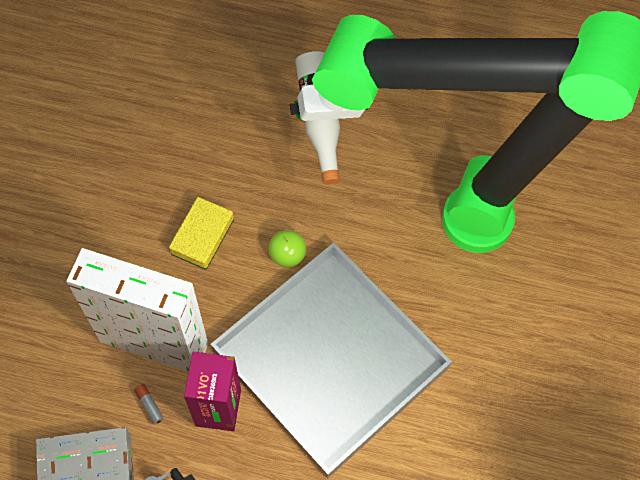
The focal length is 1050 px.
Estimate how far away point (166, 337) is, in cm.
167.9
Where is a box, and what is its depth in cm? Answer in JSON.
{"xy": [138, 309], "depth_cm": 159.2}
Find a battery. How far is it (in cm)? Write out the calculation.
Location: (149, 404)
Endpoints: (139, 386), (159, 422)
Span in the image = sqrt((159 - 139)^2 + (422 - 386)^2) = 41 px
Actual span ≈ 7.1 cm
Distance = focal length * actual span / span in the image = 1050 * 7.1 / 41 = 181.8 cm
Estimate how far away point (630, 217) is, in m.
1.959
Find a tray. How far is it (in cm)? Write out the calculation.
Location: (331, 358)
Endpoints: (274, 292), (390, 421)
Span in the image = sqrt((390 - 274)^2 + (421 - 292)^2) = 173 px
Actual span ≈ 30.7 cm
Distance = focal length * actual span / span in the image = 1050 * 30.7 / 173 = 186.3 cm
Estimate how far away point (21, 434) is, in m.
1.778
